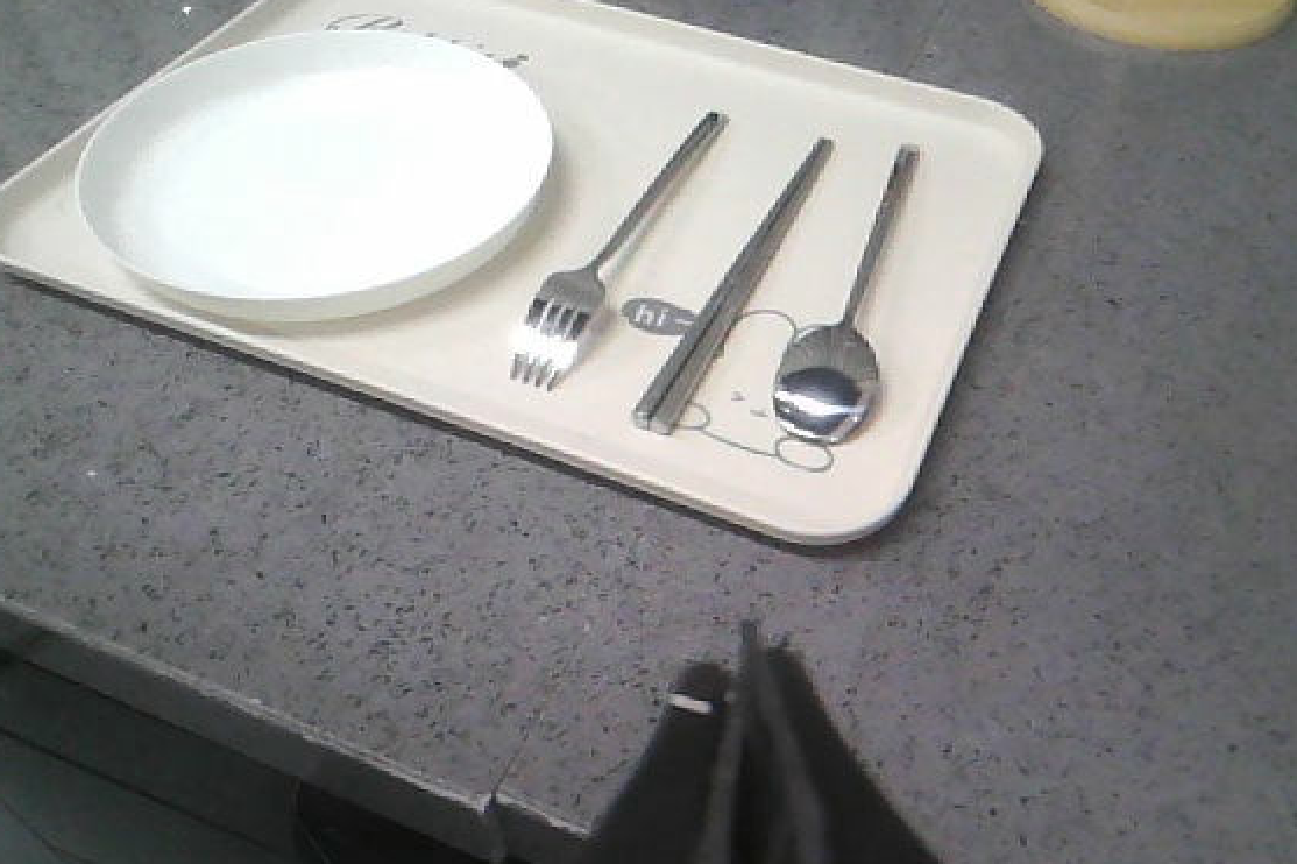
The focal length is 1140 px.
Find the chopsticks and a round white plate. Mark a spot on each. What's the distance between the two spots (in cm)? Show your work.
Chopsticks: pixel (736, 287), depth ≈ 44.9 cm
Round white plate: pixel (313, 168), depth ≈ 48.6 cm
Gap in the image plane ≈ 18.6 cm
Depth gap = 48.6 − 44.9 = 3.7 cm
Distance = √(gap in the image plane² + depth gap²) = √(18.6² + 3.7²) = 19.0 cm
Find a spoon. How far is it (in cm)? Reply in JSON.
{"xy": [844, 343], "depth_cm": 41.6}
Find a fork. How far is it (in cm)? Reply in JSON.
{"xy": [569, 301], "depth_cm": 42.1}
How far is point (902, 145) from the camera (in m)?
0.52
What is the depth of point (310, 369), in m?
0.41
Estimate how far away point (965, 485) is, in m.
0.39
